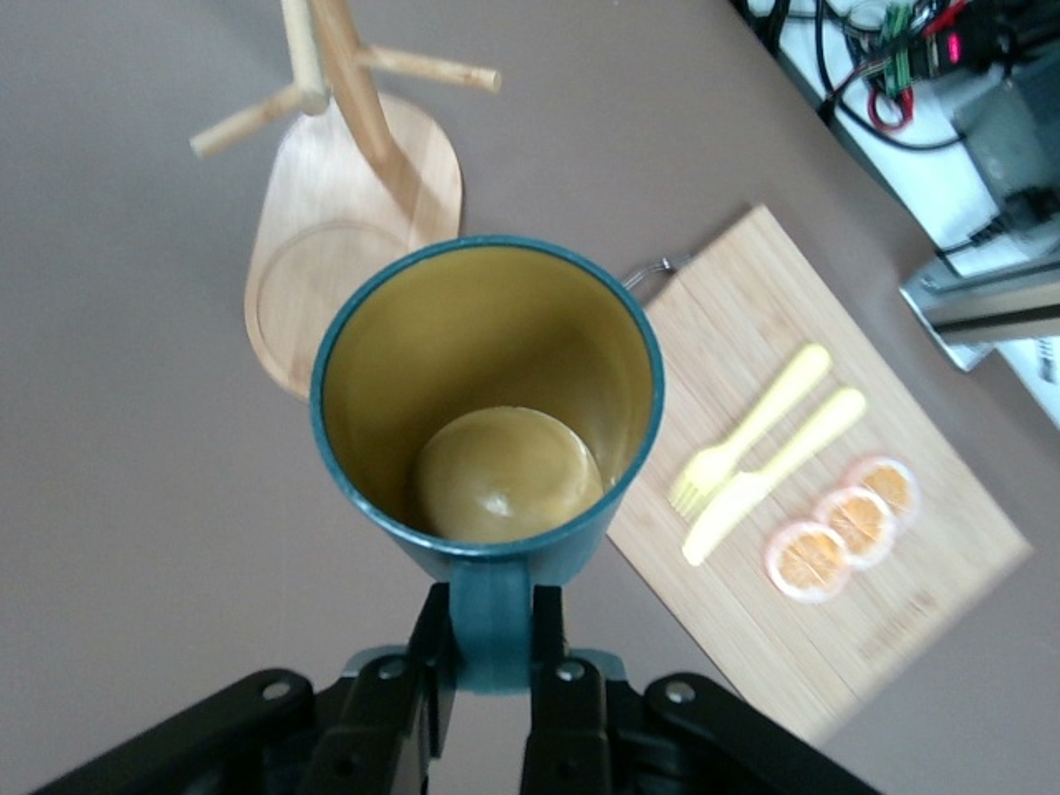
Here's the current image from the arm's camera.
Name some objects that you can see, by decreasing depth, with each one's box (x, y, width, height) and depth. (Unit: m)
orange slice: [843, 455, 78, 77]; 0.471 m
orange slice: [813, 485, 85, 85]; 0.467 m
orange slice: [765, 520, 86, 83]; 0.466 m
wooden cutting board: [610, 207, 420, 535]; 0.462 m
yellow knife: [682, 388, 184, 178]; 0.459 m
yellow fork: [669, 343, 162, 177]; 0.455 m
wooden mug rack: [190, 0, 310, 399]; 0.442 m

